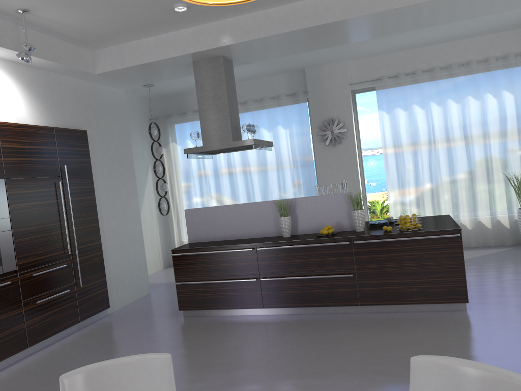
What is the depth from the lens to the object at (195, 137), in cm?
609.5
